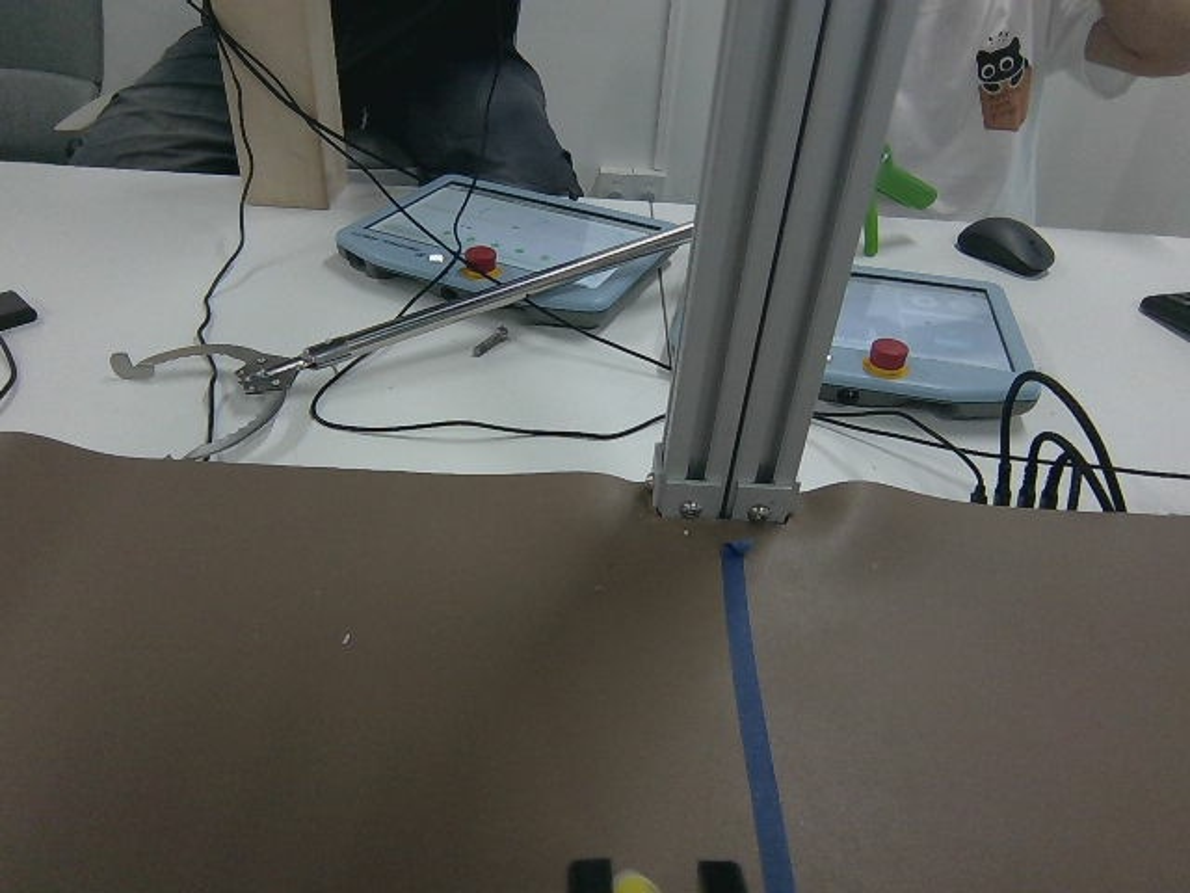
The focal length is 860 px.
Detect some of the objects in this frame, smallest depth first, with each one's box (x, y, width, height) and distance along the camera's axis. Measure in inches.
- blue tape strip: [721, 541, 75, 352], 11.7 in
- aluminum extrusion post: [653, 0, 264, 521], 11.8 in
- metal reacher grabber: [110, 223, 584, 237], 25.7 in
- black plastic device: [0, 290, 37, 41], 28.6 in
- black plastic device: [1140, 292, 50, 47], 34.2 in
- black computer mouse: [956, 218, 98, 59], 37.8 in

